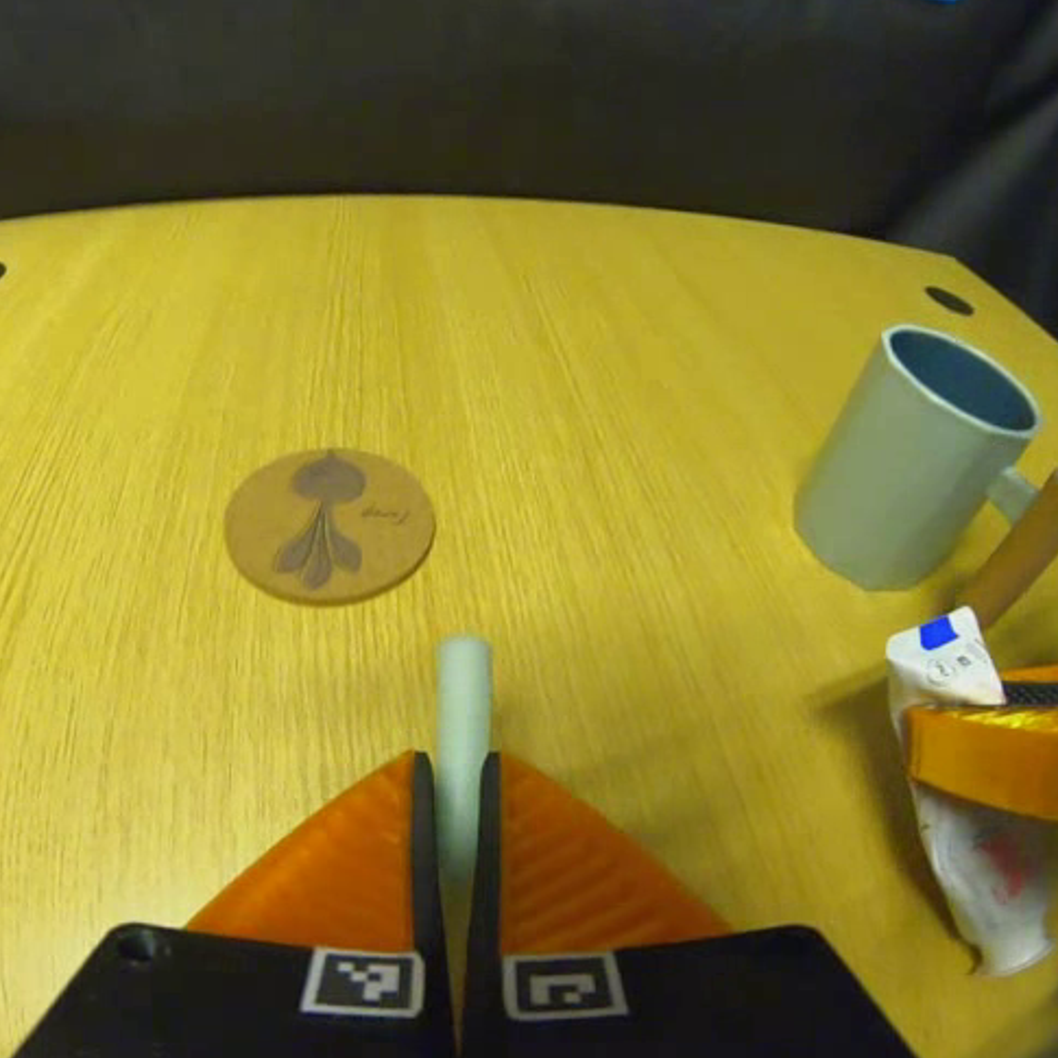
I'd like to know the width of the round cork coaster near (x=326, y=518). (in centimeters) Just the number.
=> 7.8
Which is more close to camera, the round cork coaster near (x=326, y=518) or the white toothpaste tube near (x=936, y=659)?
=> white toothpaste tube
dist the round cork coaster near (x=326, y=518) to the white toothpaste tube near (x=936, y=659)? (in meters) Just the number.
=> 0.211
